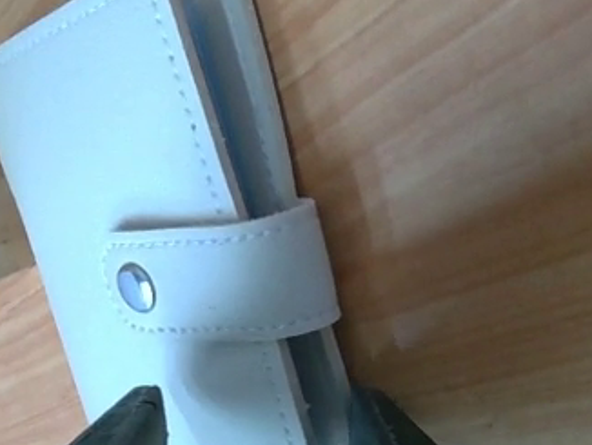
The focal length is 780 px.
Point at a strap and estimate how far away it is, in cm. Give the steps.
Position in the image: (222, 280)
Edge pixels: (209, 225), (228, 338)
Span in the image = sqrt((228 - 209)**2 + (338 - 225)**2) = 115 px
True span ~ 2.1 cm
Depth = focal length * true span / span in the image = 780 * 2.1 / 115 = 14.2 cm
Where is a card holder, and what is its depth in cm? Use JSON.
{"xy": [126, 88], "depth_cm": 13.9}
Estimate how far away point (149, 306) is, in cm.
15.0
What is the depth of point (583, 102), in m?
0.106
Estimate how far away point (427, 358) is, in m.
0.139
